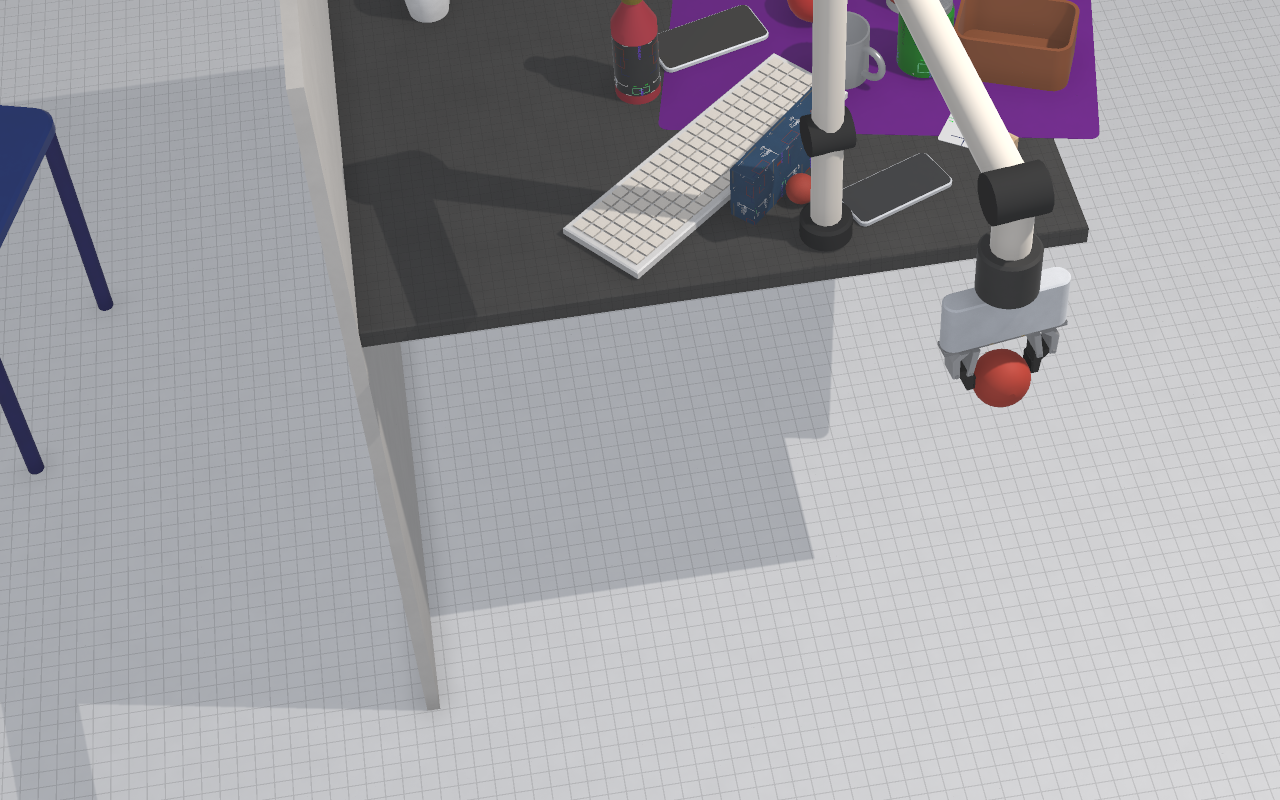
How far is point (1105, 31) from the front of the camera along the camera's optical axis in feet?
14.568

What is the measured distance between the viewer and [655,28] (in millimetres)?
3019

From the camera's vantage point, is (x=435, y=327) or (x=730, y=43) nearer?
(x=435, y=327)

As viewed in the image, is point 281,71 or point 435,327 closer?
point 435,327

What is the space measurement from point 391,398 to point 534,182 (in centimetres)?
55.3

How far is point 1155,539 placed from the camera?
3647 millimetres

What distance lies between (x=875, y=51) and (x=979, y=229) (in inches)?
12.04

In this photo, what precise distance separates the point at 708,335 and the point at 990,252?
1.810m

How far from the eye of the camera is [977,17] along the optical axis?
3.139 meters

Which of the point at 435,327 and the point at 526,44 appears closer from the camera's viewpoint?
the point at 435,327

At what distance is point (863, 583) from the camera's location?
3.620 m

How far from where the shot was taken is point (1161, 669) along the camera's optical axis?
3.488 metres

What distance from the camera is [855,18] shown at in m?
3.081

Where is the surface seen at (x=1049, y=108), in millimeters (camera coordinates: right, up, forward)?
(554, 394, 3050)

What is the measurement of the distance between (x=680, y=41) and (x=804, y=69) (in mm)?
186

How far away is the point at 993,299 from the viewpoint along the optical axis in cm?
220.2

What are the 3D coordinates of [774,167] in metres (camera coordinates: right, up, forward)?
(0.173, 0.300, 2.905)
